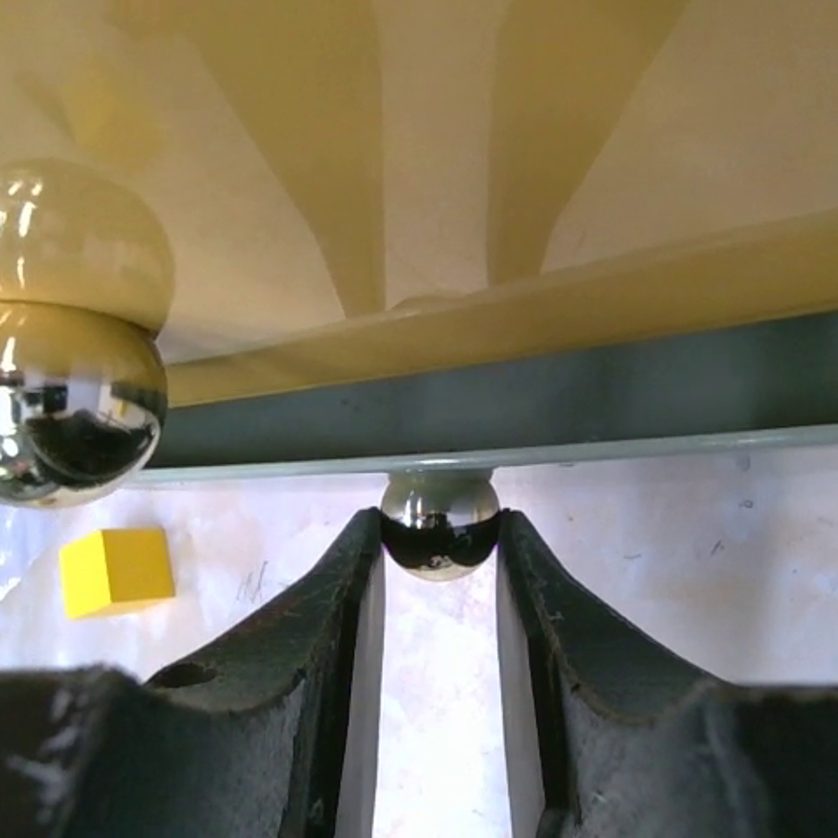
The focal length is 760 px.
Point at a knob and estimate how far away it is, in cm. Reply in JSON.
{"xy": [439, 526], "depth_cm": 13.3}
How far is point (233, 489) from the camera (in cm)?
25.2
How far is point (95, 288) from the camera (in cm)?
8.2
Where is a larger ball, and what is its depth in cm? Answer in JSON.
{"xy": [42, 402], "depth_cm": 7.9}
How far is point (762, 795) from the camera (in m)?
0.032
